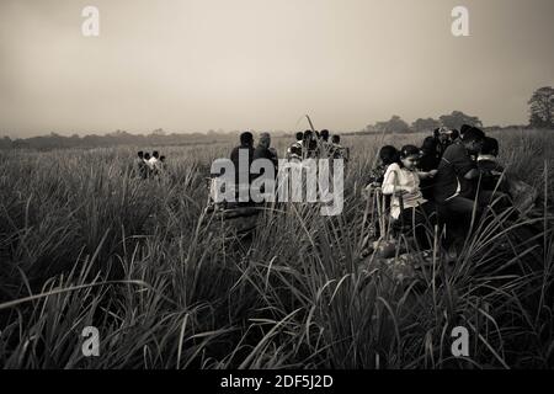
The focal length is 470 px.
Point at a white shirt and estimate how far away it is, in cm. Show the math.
Position in the image: (401, 184)
Endpoints: (394, 163), (408, 207)
Size in the image = sqrt((408 - 394)^2 + (207 - 163)^2) = 46 px
True size ≈ 39.0 cm
Depth = focal length * true size / size in the image = 470 * 39.0 / 46 = 398.5 cm
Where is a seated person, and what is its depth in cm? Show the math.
Position in the image: (461, 181)
Endpoints: (457, 224), (468, 129)
Size in the image = sqrt((468 - 457)^2 + (224 - 129)^2) = 96 px
True size ≈ 91.4 cm
Depth = focal length * true size / size in the image = 470 * 91.4 / 96 = 447.5 cm
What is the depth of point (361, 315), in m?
2.39
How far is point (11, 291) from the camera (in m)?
2.78
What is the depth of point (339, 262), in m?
2.60
